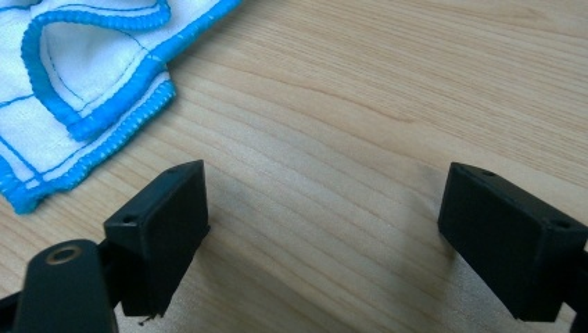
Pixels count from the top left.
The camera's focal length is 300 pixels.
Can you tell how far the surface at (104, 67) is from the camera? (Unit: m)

0.122

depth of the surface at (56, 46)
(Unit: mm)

118

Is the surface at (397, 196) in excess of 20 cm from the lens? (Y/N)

N

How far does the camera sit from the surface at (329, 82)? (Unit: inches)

5.2

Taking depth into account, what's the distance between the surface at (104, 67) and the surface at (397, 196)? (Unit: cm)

12.6

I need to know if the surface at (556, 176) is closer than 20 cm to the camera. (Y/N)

Y

